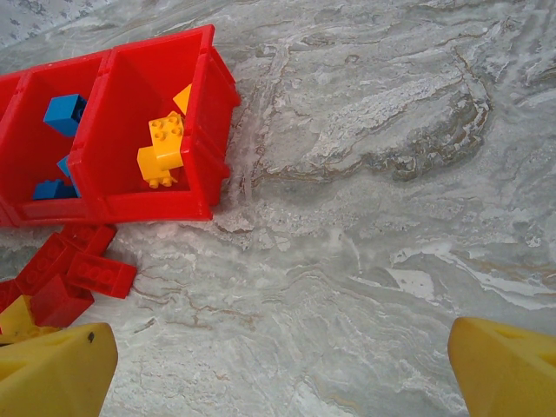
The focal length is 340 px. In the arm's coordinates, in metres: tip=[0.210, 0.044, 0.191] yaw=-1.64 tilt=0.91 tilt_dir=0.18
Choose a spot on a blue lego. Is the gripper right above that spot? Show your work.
Blue lego: pixel (64, 112)
Where the gripper would land: (357, 352)
Gap right in the image ≈ -0.274 m
Gap up in the image ≈ 0.241 m
Image right, in the arm's axes = (cos(yaw), sin(yaw)) = (cos(-1.64), sin(-1.64)) = (-0.069, -0.998)
Image up, in the arm's axes = (-sin(yaw), cos(yaw)) = (0.998, -0.069)
Move = gap right · image right + gap up · image up = -0.274 · (-0.069, -0.998) + 0.241 · (0.998, -0.069) = (0.259, 0.257) m
Goal = tip + move = (0.210, 0.044) + (0.259, 0.257) = (0.469, 0.301) m
Length of the move = √(0.259² + 0.257²) = 0.365 m
Lined up (within 0.02 m)? 0.365 ≥ 0.02, so no
